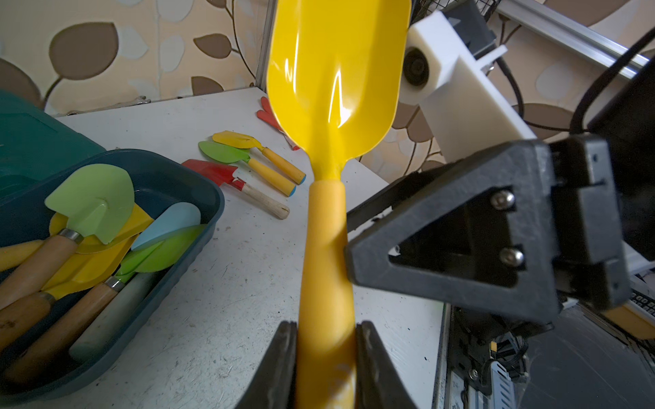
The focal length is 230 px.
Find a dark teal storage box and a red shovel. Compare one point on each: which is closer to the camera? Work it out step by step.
Dark teal storage box: at (164, 182), depth ≈ 33.8 cm
Red shovel: at (217, 172), depth ≈ 40.0 cm
Comparison: 33.8 < 40.0
Closer: dark teal storage box
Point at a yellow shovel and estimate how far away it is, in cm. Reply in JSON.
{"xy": [337, 46], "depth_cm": 11.9}
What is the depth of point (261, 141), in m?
0.55
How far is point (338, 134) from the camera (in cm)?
12.3
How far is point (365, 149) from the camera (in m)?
0.12
